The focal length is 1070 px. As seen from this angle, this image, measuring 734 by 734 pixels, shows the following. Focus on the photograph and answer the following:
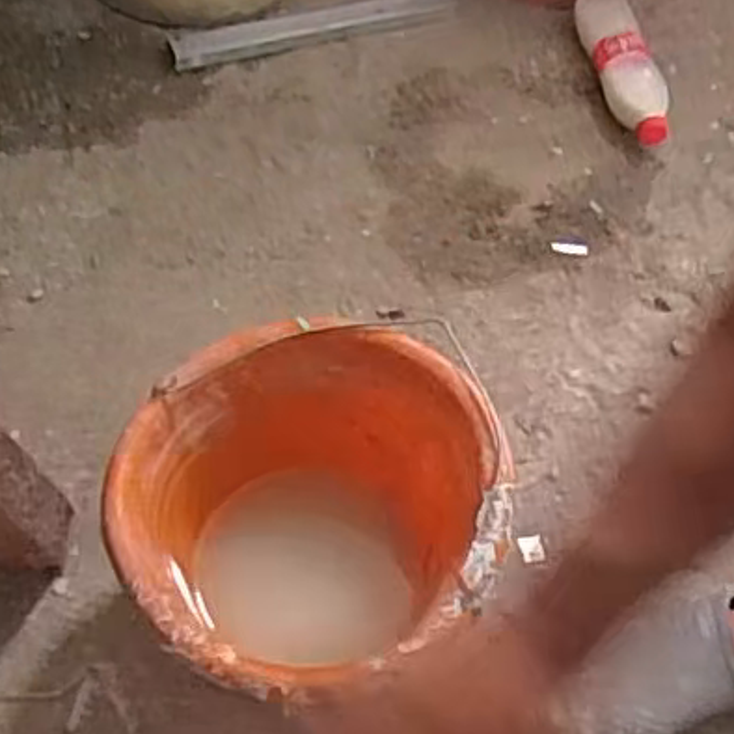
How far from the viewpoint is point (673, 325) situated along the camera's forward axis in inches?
39.43

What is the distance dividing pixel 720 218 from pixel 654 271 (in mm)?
111

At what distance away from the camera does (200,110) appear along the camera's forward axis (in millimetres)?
1143

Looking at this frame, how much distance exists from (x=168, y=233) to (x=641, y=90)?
53.5 centimetres

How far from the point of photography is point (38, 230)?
1.017 m

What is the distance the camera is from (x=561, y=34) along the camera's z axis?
4.193 feet

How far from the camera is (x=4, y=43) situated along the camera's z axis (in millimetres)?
1182

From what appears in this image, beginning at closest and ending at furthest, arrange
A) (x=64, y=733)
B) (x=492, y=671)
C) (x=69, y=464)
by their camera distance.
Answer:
(x=492, y=671) < (x=64, y=733) < (x=69, y=464)

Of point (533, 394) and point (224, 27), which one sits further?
point (224, 27)

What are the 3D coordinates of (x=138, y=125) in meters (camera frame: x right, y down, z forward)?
(-0.245, -0.259, 1.120)

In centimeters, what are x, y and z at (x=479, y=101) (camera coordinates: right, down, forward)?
(12.8, -30.0, 119.1)

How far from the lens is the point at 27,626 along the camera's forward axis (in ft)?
2.611

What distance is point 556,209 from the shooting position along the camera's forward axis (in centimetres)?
109.4

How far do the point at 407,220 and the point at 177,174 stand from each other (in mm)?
242

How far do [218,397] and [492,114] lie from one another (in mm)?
574

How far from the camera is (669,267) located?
1.051 m

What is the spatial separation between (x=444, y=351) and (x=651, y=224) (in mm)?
440

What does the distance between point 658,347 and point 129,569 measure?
548 mm

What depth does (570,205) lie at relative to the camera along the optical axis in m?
1.098

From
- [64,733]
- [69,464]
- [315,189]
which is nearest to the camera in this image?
[64,733]

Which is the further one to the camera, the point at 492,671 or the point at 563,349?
the point at 563,349

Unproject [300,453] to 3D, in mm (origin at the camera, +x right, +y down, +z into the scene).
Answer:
(-50, 64, 814)

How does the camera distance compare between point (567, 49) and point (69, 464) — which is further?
point (567, 49)
